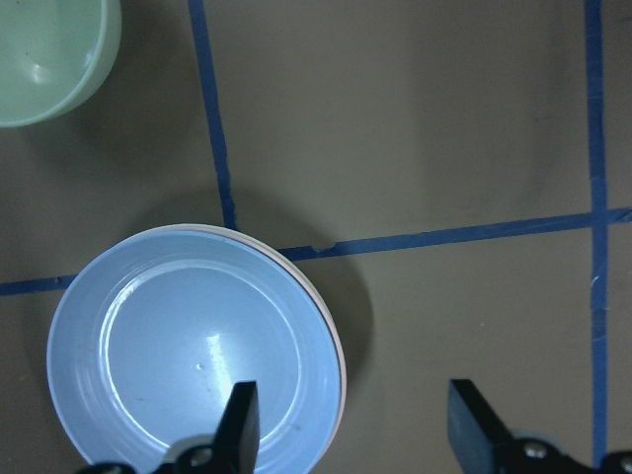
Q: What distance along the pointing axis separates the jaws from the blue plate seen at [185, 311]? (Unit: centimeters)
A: 17.0 cm
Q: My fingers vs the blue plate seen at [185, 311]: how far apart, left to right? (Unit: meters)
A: Left 0.108 m
